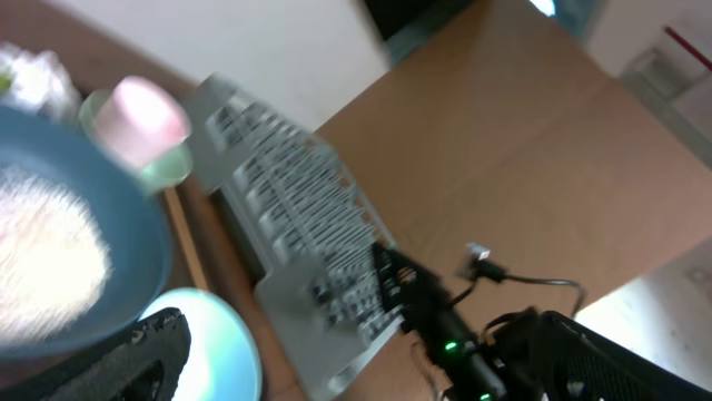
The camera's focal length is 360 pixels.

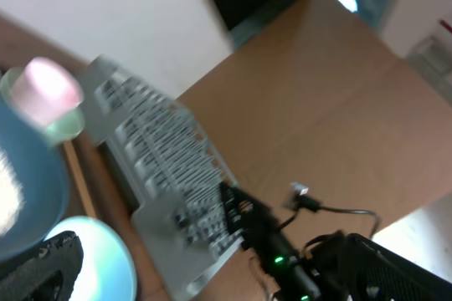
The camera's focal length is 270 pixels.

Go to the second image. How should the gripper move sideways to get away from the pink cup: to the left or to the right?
right
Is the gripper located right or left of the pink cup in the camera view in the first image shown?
right
